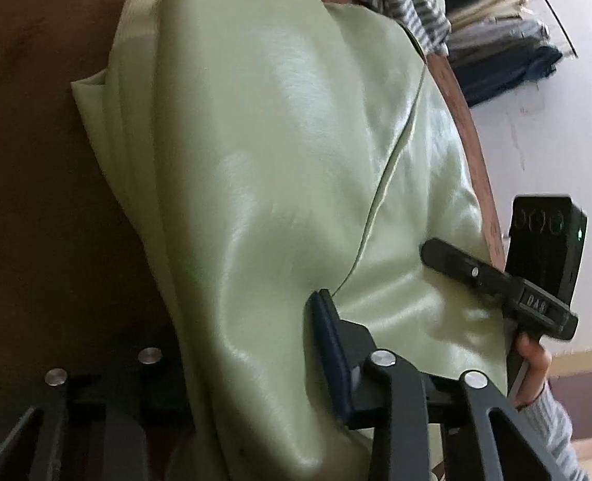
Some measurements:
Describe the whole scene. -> A large piece of smooth, pale green material lies over a brown surface, with black gripper jaws reaching in from the bottom edge. At the right, a hand with a grey sleeve is by another black device that reaches over the green material. Some striped and dark blue fabric can be seen near the top edge.
Which is further into the scene, pixel x=268, y=23 or pixel x=209, y=142? -> pixel x=268, y=23
If I'm looking through this camera, how far away is pixel x=216, y=37? -> 7.8 cm
Could you estimate how far the spot at x=138, y=13 is from the camera? -> 10.0 cm
how far is pixel x=271, y=294 from the spot at x=138, y=13 in real life -> 12.8 cm
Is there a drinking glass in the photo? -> No, there is no drinking glass in view.
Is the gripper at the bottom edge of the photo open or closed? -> It is open, with its two black jaws spread apart.
